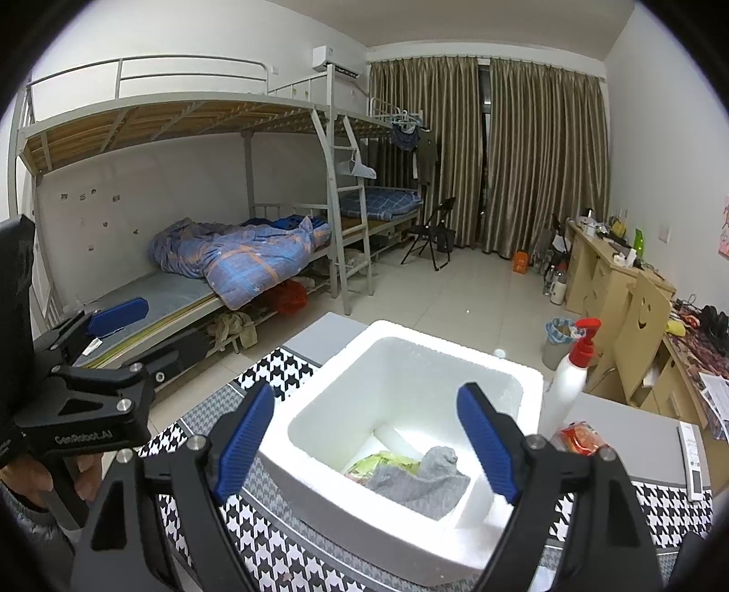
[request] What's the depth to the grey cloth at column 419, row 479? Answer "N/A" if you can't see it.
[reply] I'd say 0.7 feet.
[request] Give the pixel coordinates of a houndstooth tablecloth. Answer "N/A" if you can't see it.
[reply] column 273, row 369
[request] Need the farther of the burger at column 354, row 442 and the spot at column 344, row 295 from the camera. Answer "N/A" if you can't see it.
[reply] N/A
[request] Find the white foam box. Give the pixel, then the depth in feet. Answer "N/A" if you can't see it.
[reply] column 346, row 378, 0.7 feet
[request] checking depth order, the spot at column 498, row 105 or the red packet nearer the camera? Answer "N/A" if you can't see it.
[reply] The red packet is nearer.
